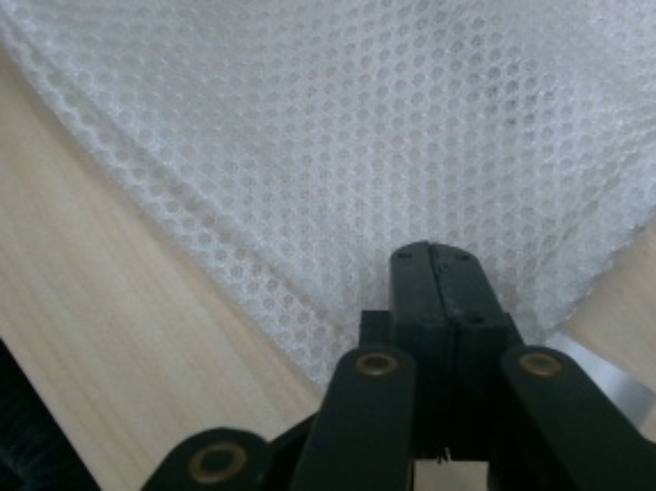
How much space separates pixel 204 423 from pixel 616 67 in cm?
12.1

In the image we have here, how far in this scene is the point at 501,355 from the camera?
0.062m

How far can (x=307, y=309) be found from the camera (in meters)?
0.103

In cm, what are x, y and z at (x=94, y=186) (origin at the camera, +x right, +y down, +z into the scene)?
(-5.7, -1.5, 13.0)

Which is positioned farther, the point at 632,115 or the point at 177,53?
the point at 177,53

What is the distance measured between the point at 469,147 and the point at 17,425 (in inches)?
5.07

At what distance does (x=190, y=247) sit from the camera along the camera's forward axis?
0.111 m

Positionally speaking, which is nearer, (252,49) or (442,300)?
(442,300)

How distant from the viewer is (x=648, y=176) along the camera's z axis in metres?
0.093

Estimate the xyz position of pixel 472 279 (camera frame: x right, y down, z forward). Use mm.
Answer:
(23, 5, 76)

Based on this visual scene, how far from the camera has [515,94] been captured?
101 mm

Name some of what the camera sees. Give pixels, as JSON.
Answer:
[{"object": "mesh bag", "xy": [394, 131]}]

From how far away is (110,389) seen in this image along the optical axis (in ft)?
0.404

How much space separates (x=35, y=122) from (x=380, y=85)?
90 millimetres

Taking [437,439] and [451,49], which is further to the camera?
[451,49]

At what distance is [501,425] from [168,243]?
91mm

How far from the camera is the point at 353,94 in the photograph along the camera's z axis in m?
0.108

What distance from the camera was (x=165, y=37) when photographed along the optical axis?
0.124 meters
